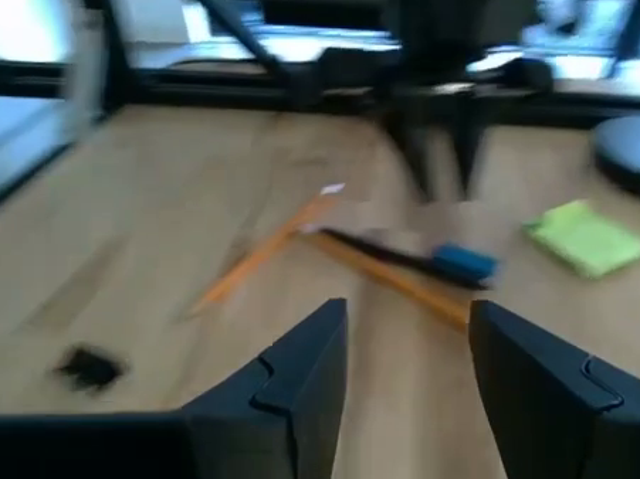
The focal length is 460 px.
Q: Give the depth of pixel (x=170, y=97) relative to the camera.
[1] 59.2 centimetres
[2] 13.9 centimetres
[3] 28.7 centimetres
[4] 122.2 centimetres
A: 1
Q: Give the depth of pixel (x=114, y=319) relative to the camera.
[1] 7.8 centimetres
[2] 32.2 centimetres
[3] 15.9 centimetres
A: 2
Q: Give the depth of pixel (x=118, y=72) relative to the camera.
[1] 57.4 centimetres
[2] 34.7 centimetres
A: 1
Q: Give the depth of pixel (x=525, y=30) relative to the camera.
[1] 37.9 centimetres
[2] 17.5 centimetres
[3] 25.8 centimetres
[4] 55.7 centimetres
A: 3
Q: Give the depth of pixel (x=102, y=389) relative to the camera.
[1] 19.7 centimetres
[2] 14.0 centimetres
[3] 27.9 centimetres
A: 3
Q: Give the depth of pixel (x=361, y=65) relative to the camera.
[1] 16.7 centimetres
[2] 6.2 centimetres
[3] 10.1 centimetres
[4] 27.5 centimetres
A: 4
